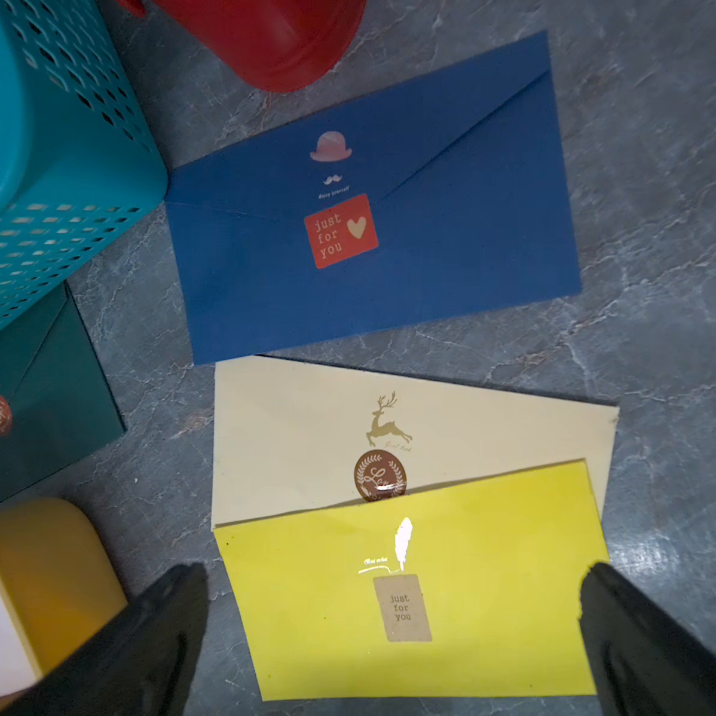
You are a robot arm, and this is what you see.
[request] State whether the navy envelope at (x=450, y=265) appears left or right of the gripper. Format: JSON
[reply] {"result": "right"}
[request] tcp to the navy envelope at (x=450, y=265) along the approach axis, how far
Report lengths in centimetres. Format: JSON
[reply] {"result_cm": 13.5}
